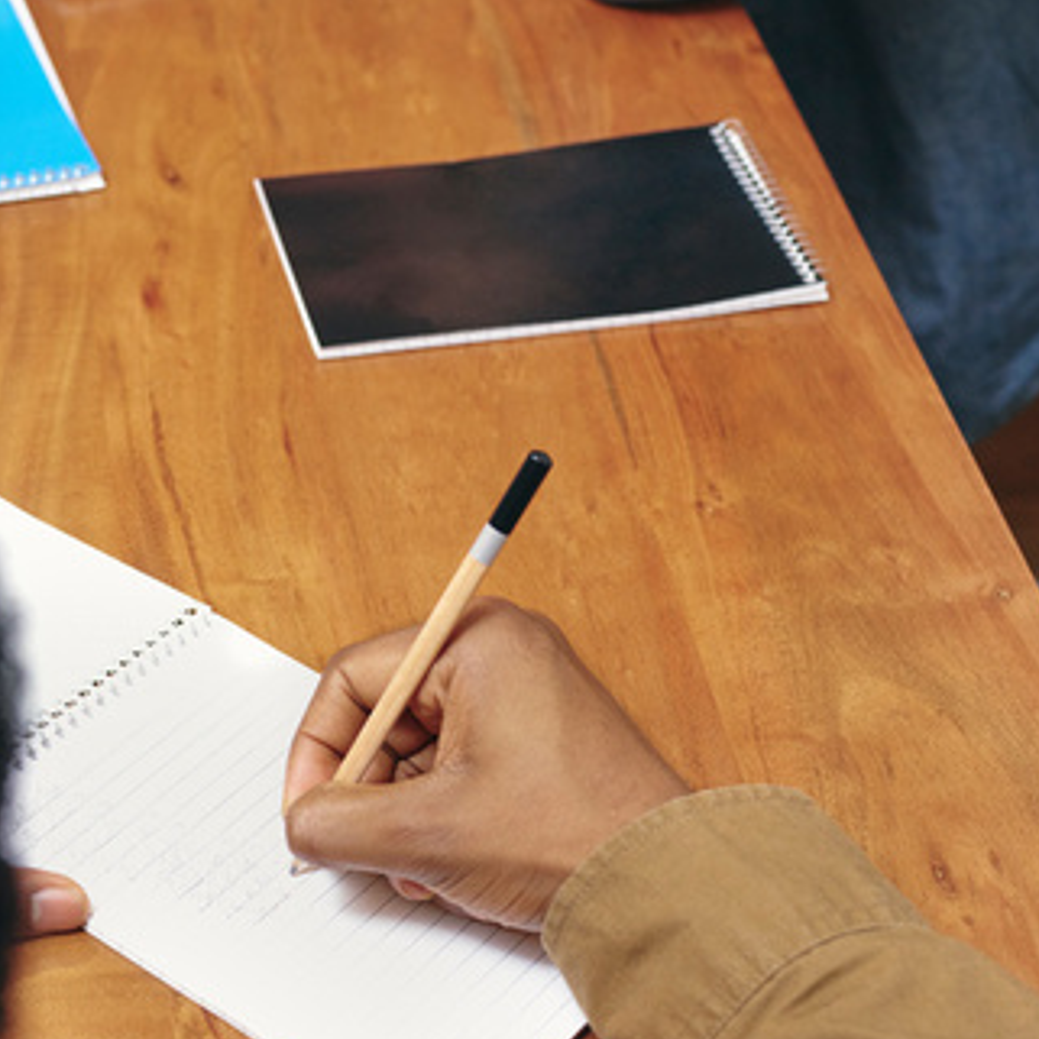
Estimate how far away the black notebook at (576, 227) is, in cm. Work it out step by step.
Edges: (286, 274), (785, 209)
Real span ≈ 25.8 cm
Span in pixels = sqrt((785 - 286)^2 + (274 - 209)^2) = 503 px
Focal length ≈ 1820 px
Depth = focal length * real span / span in pixels = 1820 * 25.8 / 503 = 93.4 cm
